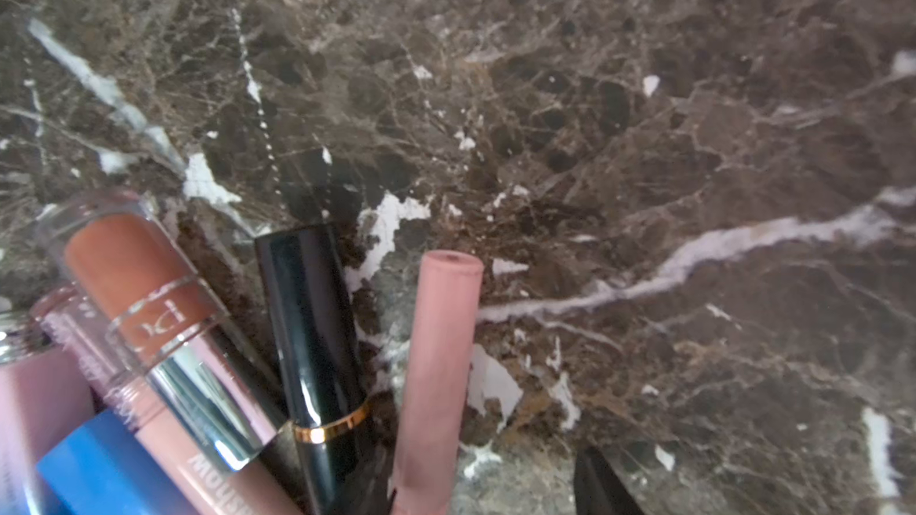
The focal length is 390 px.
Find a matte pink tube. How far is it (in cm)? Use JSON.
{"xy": [451, 271], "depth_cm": 9.7}
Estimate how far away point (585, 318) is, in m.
0.112
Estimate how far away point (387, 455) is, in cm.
11.9
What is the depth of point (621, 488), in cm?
7.6
